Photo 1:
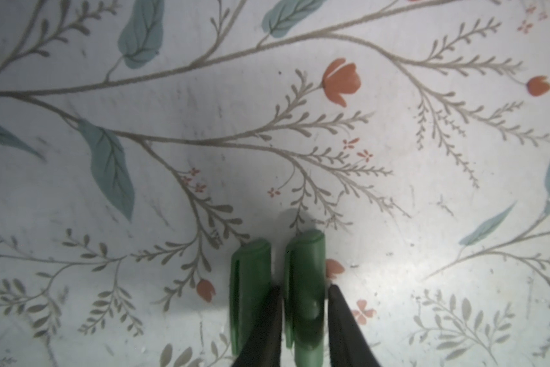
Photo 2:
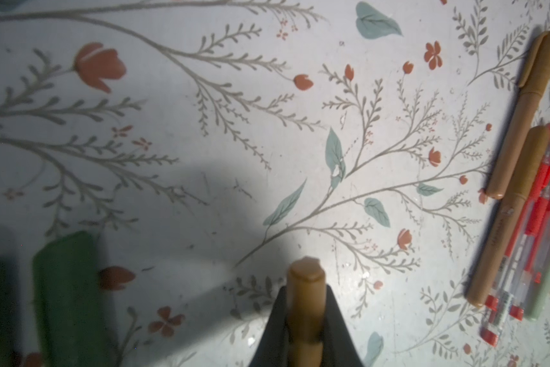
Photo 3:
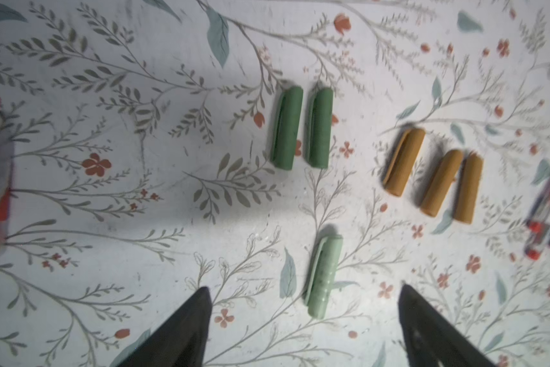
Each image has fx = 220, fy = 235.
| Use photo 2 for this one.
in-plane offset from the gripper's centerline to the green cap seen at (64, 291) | Left by 8 cm / up by 3 cm |
